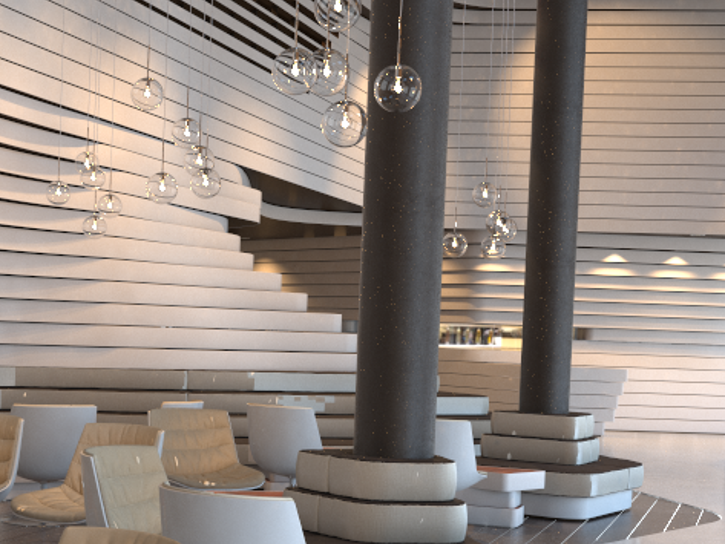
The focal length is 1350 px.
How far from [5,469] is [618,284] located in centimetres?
1343

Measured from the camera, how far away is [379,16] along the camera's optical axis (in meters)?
6.27

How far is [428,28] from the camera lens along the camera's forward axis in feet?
20.4

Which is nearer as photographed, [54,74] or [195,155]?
[195,155]

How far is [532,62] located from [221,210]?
7.00 metres

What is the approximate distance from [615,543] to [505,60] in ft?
35.6

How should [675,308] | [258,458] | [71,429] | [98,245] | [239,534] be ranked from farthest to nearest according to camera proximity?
[675,308] > [98,245] > [258,458] > [71,429] > [239,534]

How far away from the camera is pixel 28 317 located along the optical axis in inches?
414

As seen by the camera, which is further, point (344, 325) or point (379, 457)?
point (344, 325)

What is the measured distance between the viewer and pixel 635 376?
19570 millimetres

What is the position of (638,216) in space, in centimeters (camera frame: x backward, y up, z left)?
(-1829, 70, -359)

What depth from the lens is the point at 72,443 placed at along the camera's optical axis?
26.9ft

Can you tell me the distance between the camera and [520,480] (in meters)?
9.18

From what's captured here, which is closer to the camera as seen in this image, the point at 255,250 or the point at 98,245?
the point at 98,245

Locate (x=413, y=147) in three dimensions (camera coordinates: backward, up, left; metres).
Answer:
(-6.17, 0.55, -0.22)

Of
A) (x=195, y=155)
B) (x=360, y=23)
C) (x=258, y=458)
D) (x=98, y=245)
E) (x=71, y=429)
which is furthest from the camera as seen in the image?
(x=360, y=23)

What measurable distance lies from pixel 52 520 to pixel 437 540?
179 cm

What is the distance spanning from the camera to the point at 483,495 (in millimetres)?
9198

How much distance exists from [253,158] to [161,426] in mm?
5995

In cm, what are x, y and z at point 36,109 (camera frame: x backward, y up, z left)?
(-976, 118, 237)

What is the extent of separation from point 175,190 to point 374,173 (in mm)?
1410

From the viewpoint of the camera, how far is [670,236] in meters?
18.8

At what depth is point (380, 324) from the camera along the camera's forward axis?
616 centimetres
